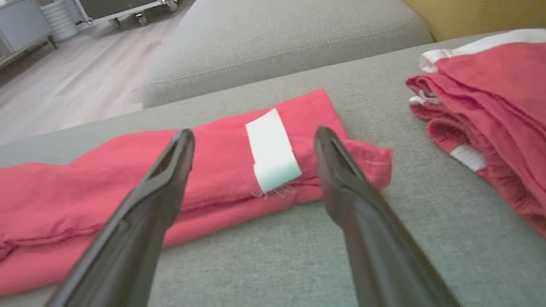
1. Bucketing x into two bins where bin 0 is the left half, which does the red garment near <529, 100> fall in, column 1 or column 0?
column 1
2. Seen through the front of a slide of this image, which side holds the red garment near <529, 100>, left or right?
right
